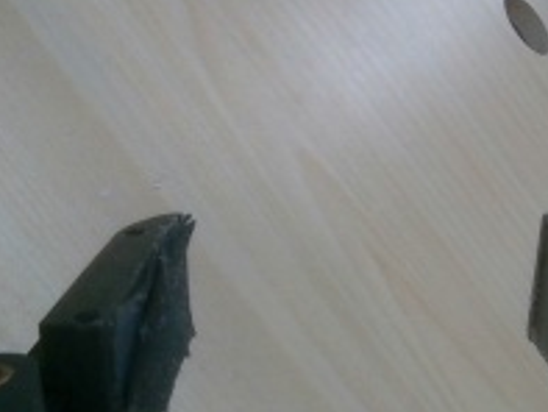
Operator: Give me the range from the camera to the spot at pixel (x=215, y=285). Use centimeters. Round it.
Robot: 20 centimeters
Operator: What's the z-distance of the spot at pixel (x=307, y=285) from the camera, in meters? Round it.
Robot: 0.22 meters
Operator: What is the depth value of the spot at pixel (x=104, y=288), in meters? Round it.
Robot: 0.08 meters
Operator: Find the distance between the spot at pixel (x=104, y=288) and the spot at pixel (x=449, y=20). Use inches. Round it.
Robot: 13 inches
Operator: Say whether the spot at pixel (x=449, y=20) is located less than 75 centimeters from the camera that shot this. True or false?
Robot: true
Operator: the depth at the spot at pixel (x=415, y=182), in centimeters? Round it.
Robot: 28 centimeters
